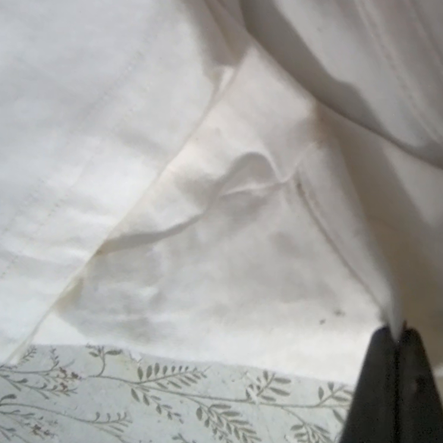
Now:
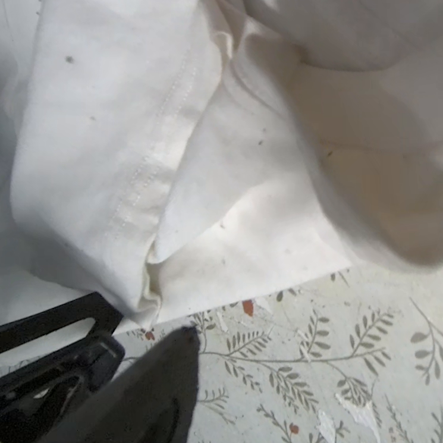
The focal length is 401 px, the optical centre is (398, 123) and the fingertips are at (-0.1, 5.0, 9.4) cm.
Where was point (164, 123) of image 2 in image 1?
[84, 145]
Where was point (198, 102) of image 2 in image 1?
[156, 131]
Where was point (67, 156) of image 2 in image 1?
out of view
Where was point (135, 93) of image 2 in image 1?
[27, 88]
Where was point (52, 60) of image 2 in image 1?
out of view
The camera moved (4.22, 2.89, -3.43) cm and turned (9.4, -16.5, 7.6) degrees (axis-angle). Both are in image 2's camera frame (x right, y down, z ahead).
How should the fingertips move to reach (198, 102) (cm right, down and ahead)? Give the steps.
Same point in image 1: (156, 131)
Lens distortion: small
Corrected for the turn = (156, 131) rotated by (-9.4, 16.5, -7.6) degrees = (297, 215)
Disparity in y = 215 - 102 = 113 px
Pixels from centre = 215 - 123 = 92 px
Depth = (focal length * move down - pixels from centre * move ahead) / disparity = (401 * 2.89 - 92 * (-3.43)) / 113 = (1158.89 - (-315.56)) / 113 = 1474.45 / 113 = 13.0 cm
Right of the camera = (x - centre x) * depth / focal length = (198 - 398) * 13.0 / 401 = -6.5 cm
Down from the camera = (y - centre y) * depth / focal length = (102 - 123) * 13.0 / 401 = -0.7 cm
Offset = (right, down, depth) - fingertips = (-6.5, -0.7, 13.0) - (-0.1, 5.0, 9.4) = (-6.4, -5.7, 3.6) cm
Between the fingers? no
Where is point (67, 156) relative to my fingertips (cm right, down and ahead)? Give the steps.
Same point in image 1: out of view, so can't triangulate
Depth ≈ 16.8 cm
Right of the camera = (x - centre x) * depth / focal length = (67 - 398) * 16.8 / 401 = -13.9 cm
Down from the camera = (y - centre y) * depth / focal length = (156 - 123) * 16.8 / 401 = 1.4 cm
Offset = (right, down, depth) - fingertips = (-13.9, 1.4, 16.8) - (-0.1, 5.0, 9.4) = (-13.8, -3.6, 7.4) cm
Between the fingers? no
